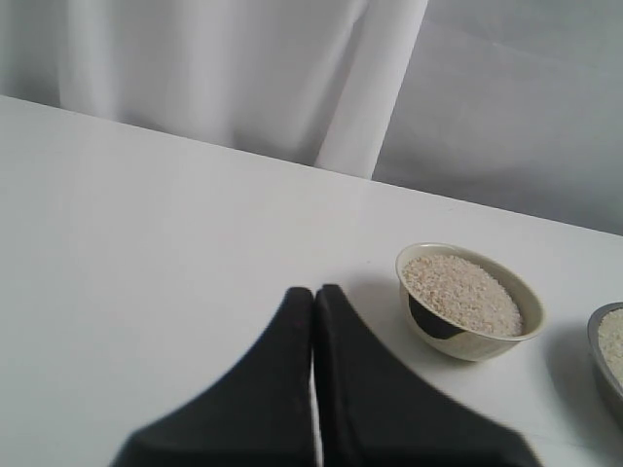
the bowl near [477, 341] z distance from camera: 14.1 inches
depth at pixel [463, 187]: 28.8 inches
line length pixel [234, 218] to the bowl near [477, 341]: 11.0 inches
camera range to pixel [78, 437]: 11.1 inches
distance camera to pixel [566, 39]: 24.3 inches
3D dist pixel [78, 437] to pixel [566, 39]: 26.4 inches
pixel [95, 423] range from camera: 11.4 inches
